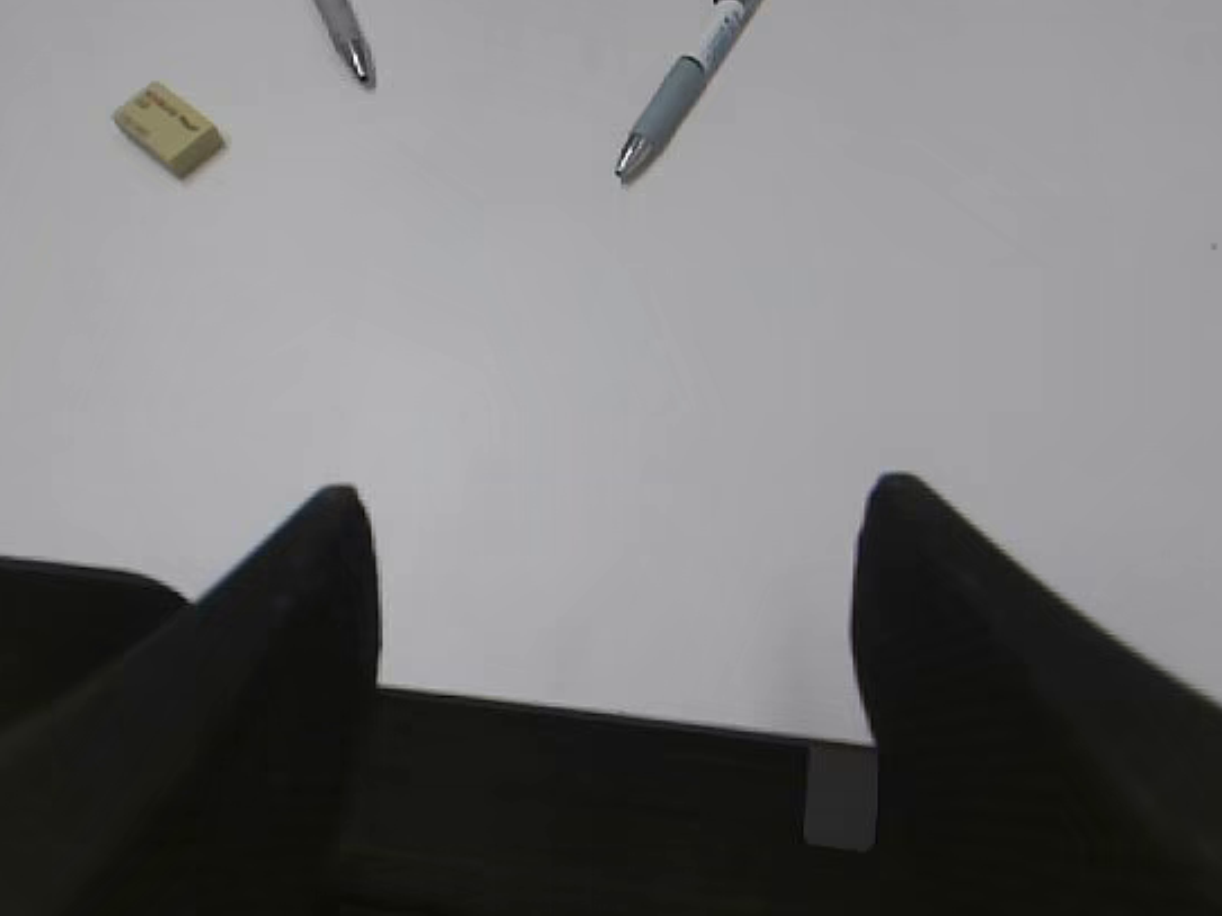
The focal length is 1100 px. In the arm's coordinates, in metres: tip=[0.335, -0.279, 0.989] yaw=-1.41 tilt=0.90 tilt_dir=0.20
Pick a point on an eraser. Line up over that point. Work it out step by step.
Eraser: pixel (160, 122)
Going straight down, the gripper lands at: (650, 770)
Gap right in the image: about -0.165 m
Gap up in the image: about 0.212 m
Image right, in the arm's axes = (cos(yaw), sin(yaw)) = (cos(-1.41), sin(-1.41)) = (0.160, -0.987)
Image up, in the arm's axes = (-sin(yaw), cos(yaw)) = (0.987, 0.160)
Move = gap right * image right + gap up * image up = -0.165 * (0.160, -0.987) + 0.212 * (0.987, 0.160) = (0.183, 0.197) m
Target = tip + move = (0.335, -0.279) + (0.183, 0.197) = (0.518, -0.082) m
Length of the move = sqrt(0.183^2 + 0.197^2) = 0.269 m
Already lined up (within 0.02 m)? 0.269 >= 0.02, so no
